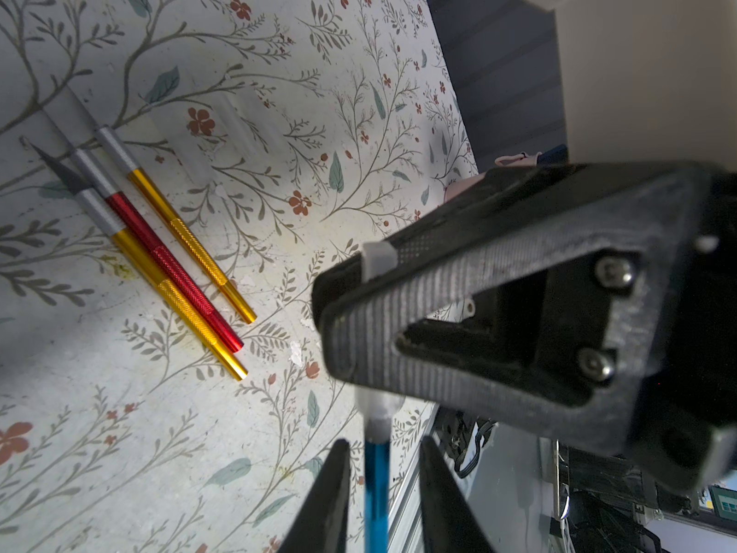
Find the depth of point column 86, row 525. ~132 millimetres
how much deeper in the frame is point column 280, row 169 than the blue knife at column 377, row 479 ~142 millimetres
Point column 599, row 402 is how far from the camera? ~67 millimetres
